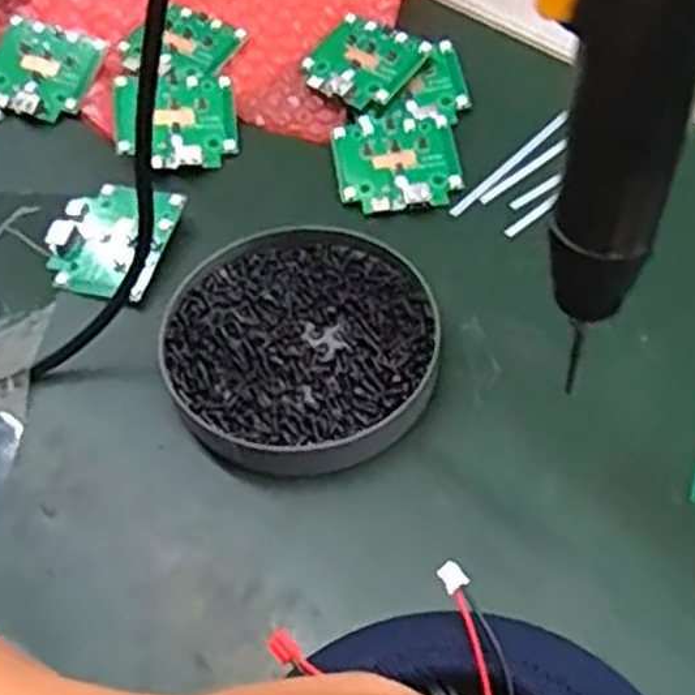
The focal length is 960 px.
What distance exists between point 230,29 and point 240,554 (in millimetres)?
295

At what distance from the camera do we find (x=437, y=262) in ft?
1.44

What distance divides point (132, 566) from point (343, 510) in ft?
0.27

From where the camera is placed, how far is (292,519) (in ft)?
1.21

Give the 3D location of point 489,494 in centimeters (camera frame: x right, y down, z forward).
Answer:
(5.4, 5.6, 36.2)

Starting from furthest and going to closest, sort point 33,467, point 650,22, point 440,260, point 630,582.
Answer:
point 440,260
point 33,467
point 630,582
point 650,22

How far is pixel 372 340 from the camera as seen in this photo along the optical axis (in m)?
0.40

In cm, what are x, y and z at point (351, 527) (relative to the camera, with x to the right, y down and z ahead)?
(0.2, 6.9, 36.4)

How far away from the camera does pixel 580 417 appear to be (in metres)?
0.38

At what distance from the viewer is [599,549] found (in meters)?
0.35

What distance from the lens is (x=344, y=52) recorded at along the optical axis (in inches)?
20.03

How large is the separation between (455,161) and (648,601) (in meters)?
0.23

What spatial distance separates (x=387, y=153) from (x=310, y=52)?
3.40 inches

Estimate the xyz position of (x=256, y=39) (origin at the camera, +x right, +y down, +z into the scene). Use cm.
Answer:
(-4.8, -16.3, 51.8)

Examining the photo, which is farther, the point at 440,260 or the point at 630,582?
the point at 440,260

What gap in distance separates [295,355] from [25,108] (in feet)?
0.74

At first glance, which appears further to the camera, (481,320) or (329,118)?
(329,118)

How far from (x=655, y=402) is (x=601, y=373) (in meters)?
0.02

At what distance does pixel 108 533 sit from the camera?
37.2 cm

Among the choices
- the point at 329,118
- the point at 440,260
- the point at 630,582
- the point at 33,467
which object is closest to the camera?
the point at 630,582

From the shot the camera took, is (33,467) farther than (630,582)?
Yes

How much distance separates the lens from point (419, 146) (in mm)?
473

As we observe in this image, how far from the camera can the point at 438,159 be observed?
47.0 centimetres
